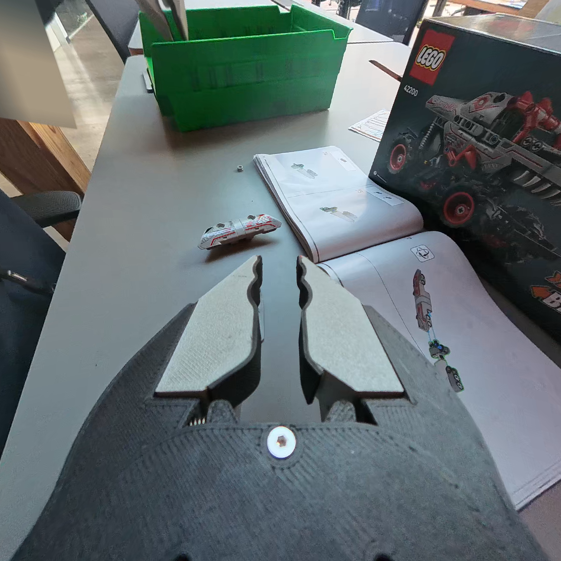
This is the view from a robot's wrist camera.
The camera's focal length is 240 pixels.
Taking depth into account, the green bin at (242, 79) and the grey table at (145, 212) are 0.24 m apart.
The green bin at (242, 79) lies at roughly 0.33 m from the camera.
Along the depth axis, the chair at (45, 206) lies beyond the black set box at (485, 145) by 0.21 m.
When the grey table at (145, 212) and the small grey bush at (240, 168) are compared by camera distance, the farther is the small grey bush.
